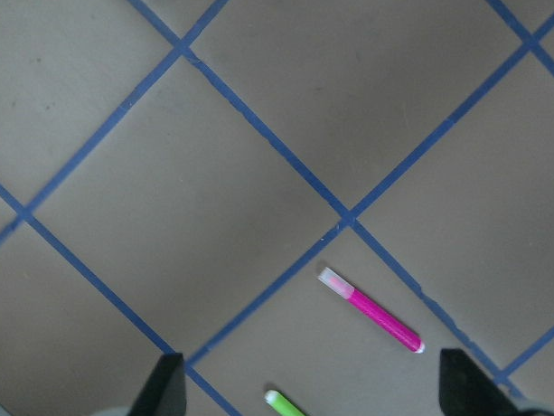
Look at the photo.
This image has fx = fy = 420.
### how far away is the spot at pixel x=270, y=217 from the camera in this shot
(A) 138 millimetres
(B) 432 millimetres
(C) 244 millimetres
(B)

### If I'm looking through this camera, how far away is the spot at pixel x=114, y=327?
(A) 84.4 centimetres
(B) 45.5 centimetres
(B)

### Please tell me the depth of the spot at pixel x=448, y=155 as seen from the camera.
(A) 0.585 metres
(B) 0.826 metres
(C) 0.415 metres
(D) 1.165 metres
(C)

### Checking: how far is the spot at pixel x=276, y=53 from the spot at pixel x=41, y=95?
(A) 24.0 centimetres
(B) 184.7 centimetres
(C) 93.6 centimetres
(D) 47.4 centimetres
(A)

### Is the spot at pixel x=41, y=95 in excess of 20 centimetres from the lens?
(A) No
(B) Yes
(B)

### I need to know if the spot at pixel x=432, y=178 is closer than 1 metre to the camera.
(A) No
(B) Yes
(B)

